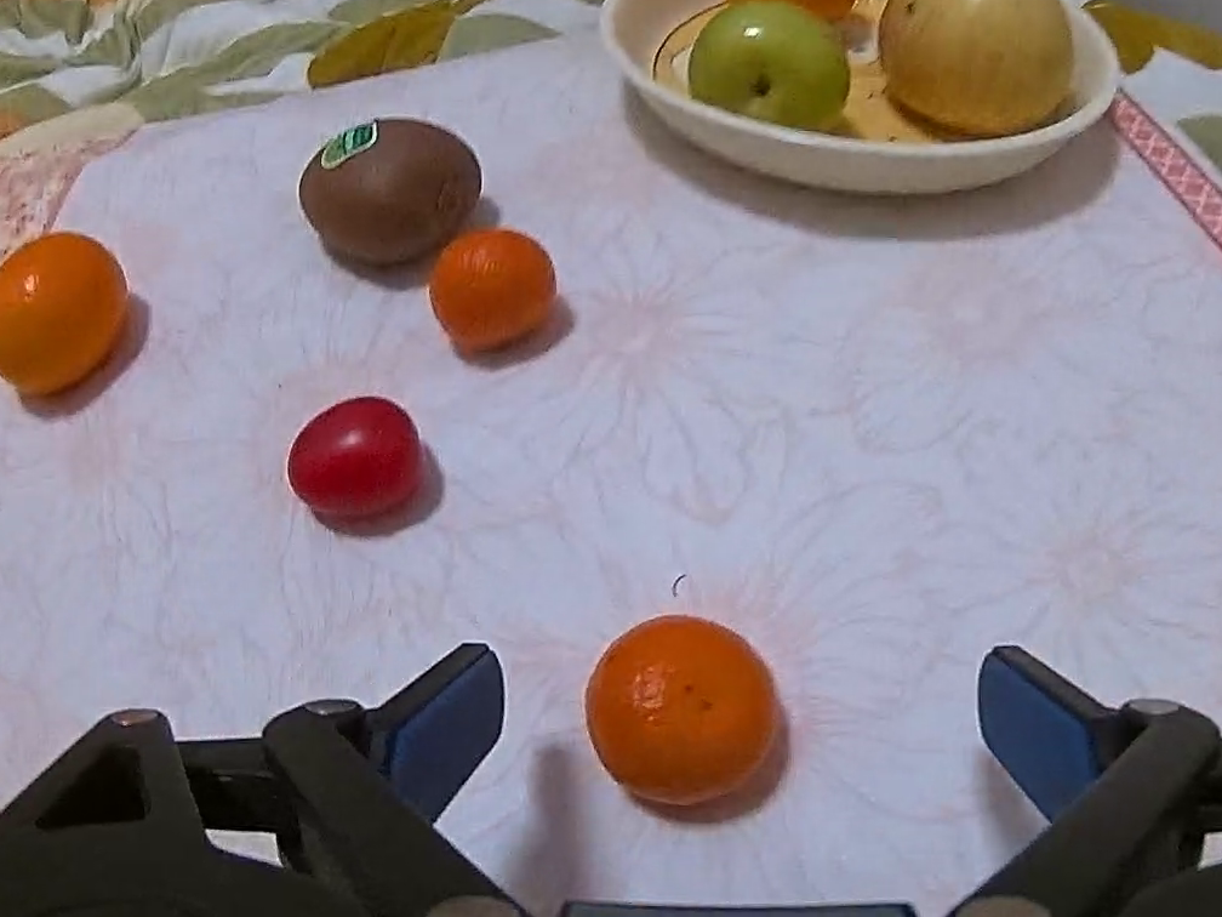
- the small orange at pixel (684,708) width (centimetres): 3.7
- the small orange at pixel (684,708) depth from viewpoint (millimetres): 160
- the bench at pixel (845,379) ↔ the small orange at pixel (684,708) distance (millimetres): 115
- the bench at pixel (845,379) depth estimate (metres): 0.246
